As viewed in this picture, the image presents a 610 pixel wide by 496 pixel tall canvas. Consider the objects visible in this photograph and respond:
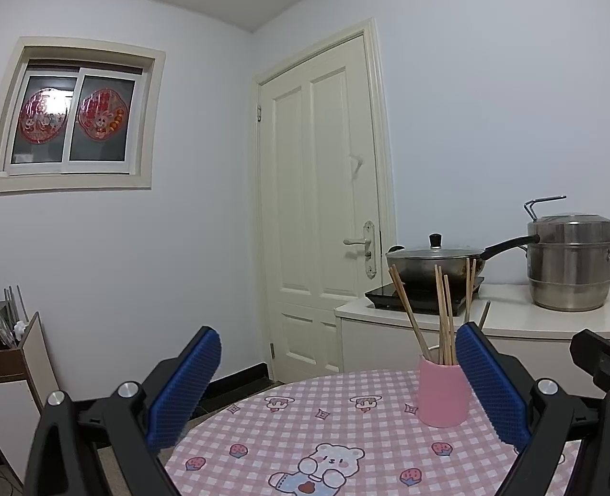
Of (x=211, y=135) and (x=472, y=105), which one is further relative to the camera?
(x=211, y=135)

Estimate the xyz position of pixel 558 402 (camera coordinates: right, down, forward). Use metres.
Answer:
(0.067, 0.043, 0.050)

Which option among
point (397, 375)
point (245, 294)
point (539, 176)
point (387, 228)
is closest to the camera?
point (397, 375)

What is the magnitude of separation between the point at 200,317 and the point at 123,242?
617mm

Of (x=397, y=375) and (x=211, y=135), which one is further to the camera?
(x=211, y=135)

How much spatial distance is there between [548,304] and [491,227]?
437 mm

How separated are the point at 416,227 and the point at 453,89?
0.60 meters

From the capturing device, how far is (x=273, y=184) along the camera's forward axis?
1.73m

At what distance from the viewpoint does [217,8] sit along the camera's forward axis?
4.836ft

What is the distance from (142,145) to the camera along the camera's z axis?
137.8 cm

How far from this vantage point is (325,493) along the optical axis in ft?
0.82

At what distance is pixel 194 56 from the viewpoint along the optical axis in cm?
152.8

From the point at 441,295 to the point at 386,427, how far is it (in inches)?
8.86

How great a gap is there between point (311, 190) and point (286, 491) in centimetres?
139.2

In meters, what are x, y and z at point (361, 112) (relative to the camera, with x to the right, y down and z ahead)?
(0.251, -0.637, 1.272)

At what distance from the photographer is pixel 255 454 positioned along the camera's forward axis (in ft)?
1.08

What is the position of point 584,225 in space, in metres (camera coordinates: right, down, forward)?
(0.658, -0.050, 0.467)

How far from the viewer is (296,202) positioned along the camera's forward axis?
160.3 centimetres

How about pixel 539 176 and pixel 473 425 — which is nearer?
pixel 473 425

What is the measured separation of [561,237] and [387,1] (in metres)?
1.39

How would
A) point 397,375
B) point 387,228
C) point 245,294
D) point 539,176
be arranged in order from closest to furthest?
1. point 397,375
2. point 539,176
3. point 387,228
4. point 245,294

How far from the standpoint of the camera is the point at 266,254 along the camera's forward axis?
1817mm

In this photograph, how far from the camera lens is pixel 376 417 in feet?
1.31
